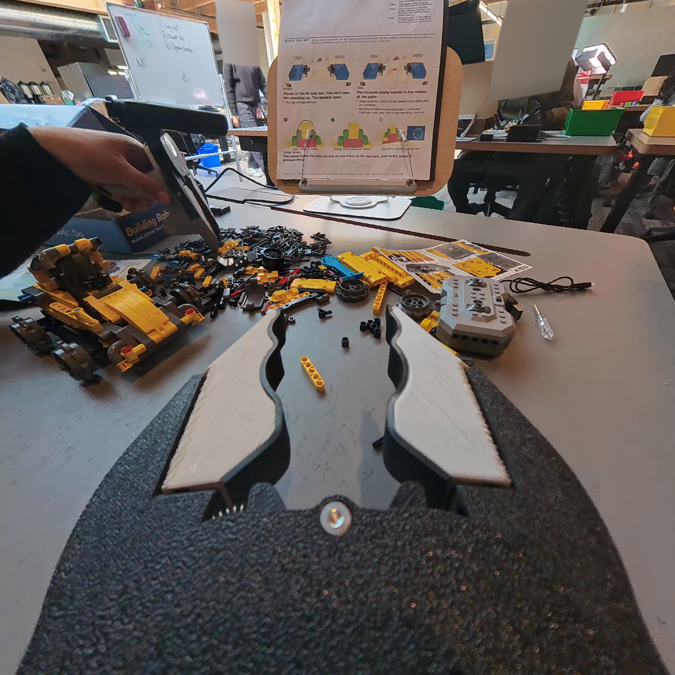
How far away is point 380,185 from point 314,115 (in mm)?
176

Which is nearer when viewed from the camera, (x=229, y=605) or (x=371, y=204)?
(x=229, y=605)

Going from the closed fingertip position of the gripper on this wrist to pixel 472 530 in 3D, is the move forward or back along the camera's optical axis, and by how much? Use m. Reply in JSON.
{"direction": "back", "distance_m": 0.102}

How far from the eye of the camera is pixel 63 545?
15.7 cm

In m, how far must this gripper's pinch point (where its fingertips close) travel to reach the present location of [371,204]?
0.569

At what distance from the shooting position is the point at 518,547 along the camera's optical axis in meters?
0.051

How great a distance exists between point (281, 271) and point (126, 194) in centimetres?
20.9

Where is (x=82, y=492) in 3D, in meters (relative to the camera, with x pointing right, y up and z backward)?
(-0.160, -0.098, -0.178)

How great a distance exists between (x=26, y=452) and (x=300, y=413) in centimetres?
19.3

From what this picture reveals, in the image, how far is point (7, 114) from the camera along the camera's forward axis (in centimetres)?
43.6

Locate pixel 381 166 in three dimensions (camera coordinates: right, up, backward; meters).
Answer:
(0.080, 0.310, -0.513)

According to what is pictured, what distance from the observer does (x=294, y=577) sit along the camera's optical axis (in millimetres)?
44

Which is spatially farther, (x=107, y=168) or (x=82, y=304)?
(x=107, y=168)

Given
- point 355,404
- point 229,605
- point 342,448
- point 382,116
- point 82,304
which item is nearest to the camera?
point 229,605

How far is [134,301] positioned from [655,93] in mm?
5181

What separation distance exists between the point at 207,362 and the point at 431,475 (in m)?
0.250

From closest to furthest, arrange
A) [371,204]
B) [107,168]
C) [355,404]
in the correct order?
[355,404] → [107,168] → [371,204]

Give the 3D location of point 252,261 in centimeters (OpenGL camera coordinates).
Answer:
(-12.5, 11.2, -41.9)

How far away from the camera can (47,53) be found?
4811mm

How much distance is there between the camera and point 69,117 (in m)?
0.386

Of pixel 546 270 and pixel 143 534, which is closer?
pixel 143 534

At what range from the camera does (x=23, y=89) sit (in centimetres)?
451.7

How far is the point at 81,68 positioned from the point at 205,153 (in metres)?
3.266

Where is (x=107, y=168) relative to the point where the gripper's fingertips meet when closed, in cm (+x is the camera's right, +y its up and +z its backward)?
(-25.8, 17.6, -16.5)

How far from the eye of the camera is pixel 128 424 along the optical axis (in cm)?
21.7

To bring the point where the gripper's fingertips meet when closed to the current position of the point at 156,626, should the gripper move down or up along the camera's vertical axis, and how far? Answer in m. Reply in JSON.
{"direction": "down", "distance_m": 0.055}

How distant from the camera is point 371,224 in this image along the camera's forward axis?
56.0cm
